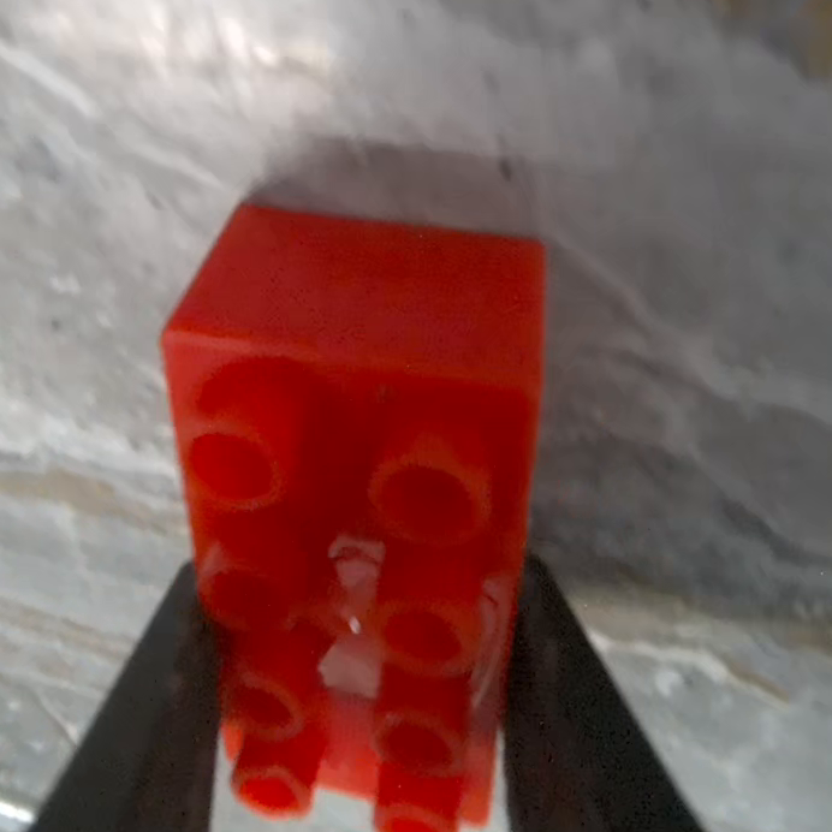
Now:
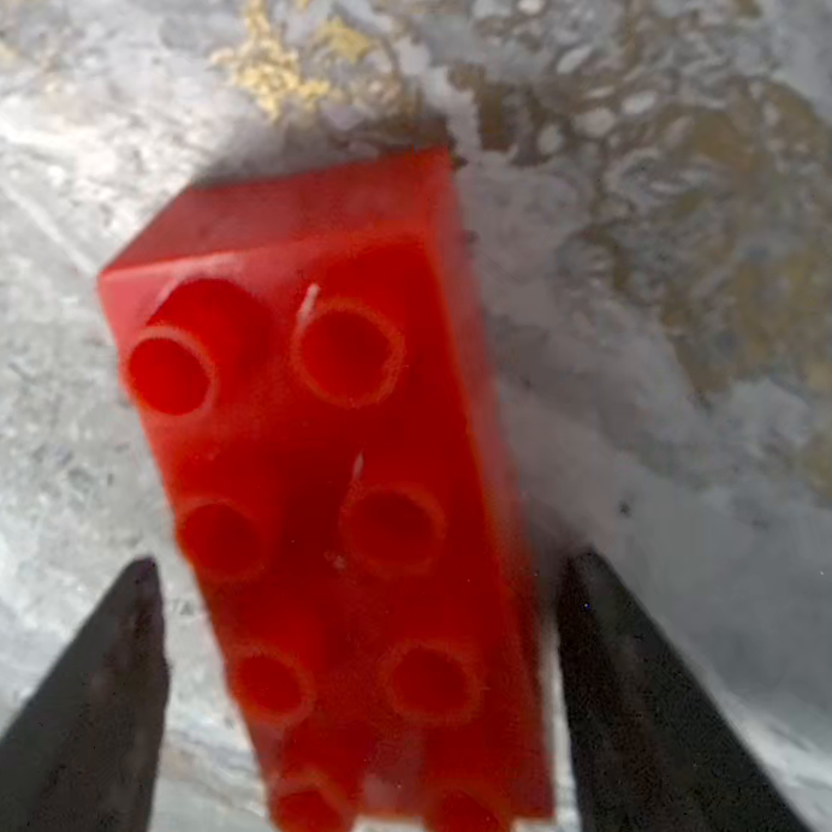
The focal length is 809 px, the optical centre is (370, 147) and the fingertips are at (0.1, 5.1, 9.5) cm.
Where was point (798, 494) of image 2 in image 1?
[700, 28]
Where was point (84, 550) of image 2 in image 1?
out of view
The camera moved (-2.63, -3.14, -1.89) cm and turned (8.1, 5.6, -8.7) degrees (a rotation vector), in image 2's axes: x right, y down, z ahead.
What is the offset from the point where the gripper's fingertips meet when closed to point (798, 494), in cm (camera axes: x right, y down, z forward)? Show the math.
Same point in image 1: (700, 28)
Lens distortion: small, but non-square pixels can throw off triangulation
Depth ~ 8.9 cm
Right of the camera ~ 4.8 cm
Down from the camera ~ 3.6 cm
From the fingertips = (right, down, depth) - fingertips = (4.8, 3.6, 8.9) - (0.1, 5.1, 9.5) = (4.7, -1.5, -0.6) cm
Between the fingers? maybe
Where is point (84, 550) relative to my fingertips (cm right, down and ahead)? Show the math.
Same point in image 1: out of view, so can't triangulate
Depth ~ 10.8 cm
Right of the camera ~ -3.8 cm
Down from the camera ~ 5.0 cm
From the fingertips = (right, down, depth) - fingertips = (-3.8, 5.0, 10.8) - (0.1, 5.1, 9.5) = (-3.9, -0.1, 1.3) cm
Between the fingers? maybe
